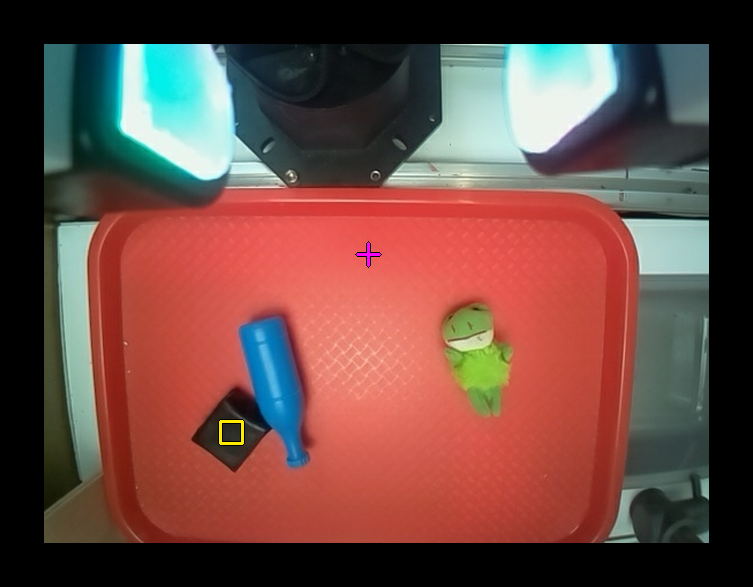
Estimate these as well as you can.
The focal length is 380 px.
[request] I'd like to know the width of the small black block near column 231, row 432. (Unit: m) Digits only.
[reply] 0.04
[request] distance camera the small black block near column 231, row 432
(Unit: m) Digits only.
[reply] 0.26
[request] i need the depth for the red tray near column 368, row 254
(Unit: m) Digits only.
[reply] 0.28
